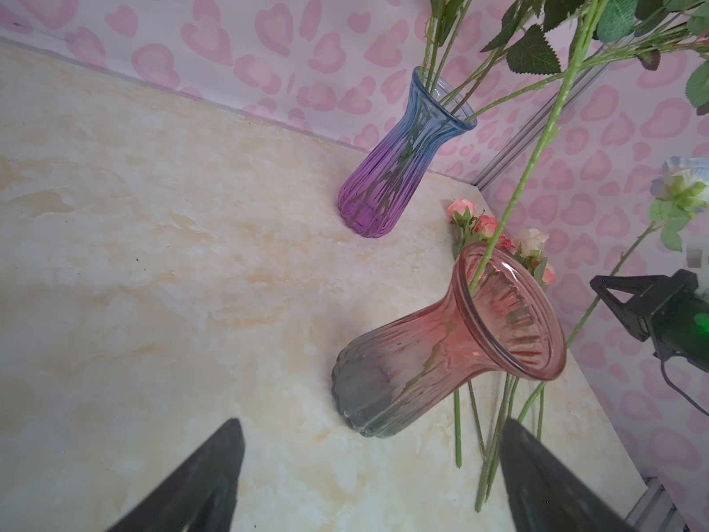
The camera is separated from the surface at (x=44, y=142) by 13.0 inches.
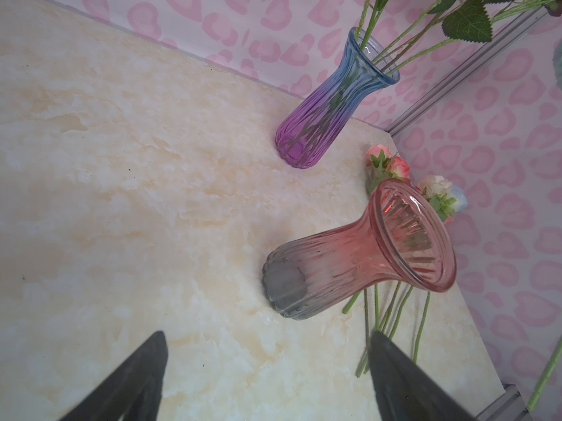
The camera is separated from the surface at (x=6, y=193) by 9.2 inches.
